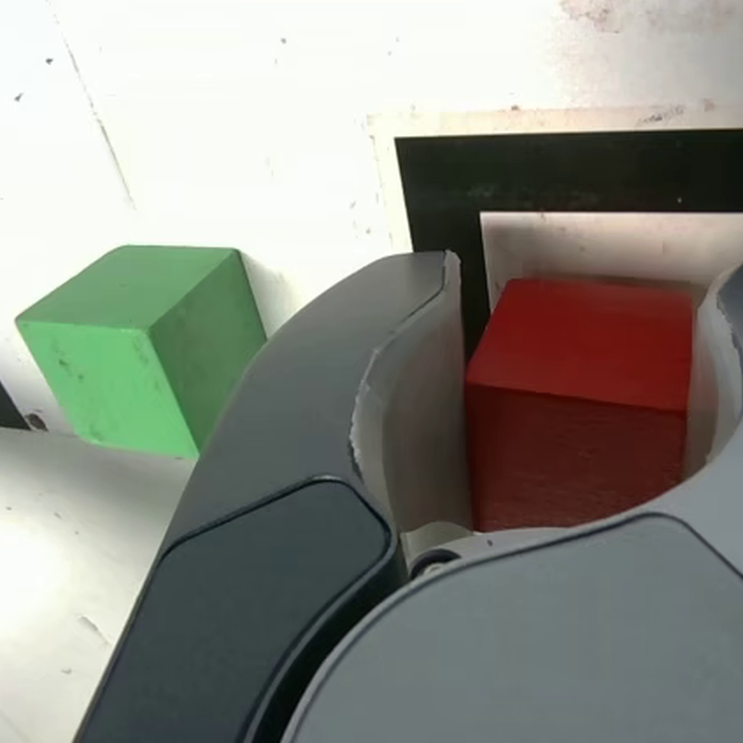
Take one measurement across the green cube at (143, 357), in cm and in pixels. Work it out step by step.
True size ≈ 5.5 cm
Edges: (61, 404), (251, 298)
Apparent size = √((251 − 61)² + (404 − 298)²) = 218 px
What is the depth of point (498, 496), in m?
0.133
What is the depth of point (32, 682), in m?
0.417
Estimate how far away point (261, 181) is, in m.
0.170
